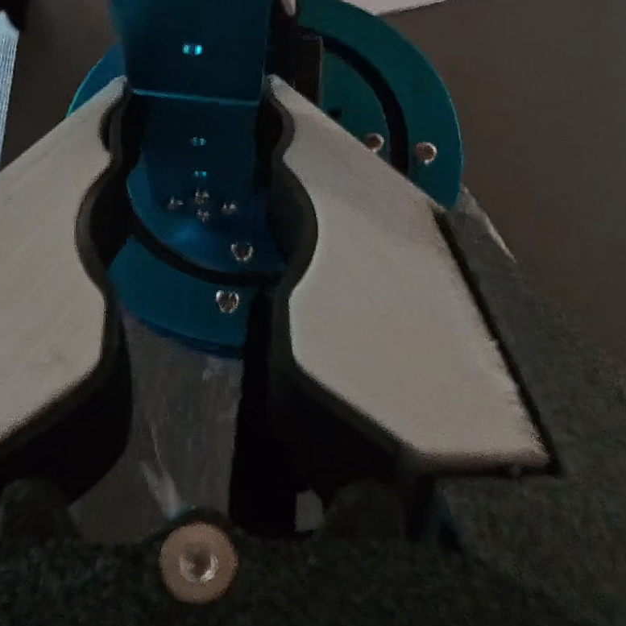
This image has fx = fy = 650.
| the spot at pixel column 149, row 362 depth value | 11.3 in |
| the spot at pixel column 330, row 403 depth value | 2.9 in |
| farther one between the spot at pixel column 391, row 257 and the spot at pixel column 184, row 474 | the spot at pixel column 184, row 474 |
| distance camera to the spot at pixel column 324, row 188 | 3.9 in |
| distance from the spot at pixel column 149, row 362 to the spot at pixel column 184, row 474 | 1.8 in |
